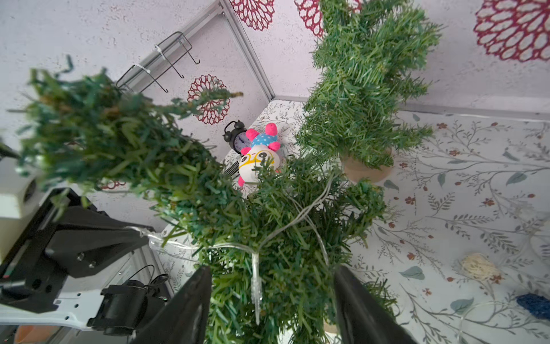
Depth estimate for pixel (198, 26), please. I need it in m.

It's about 0.631 metres away.

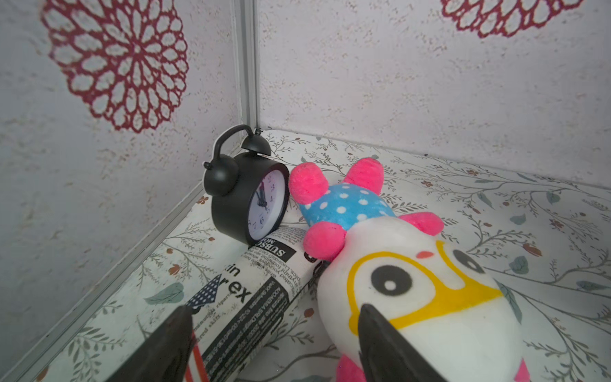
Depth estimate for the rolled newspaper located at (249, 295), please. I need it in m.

It's about 0.172 metres away.

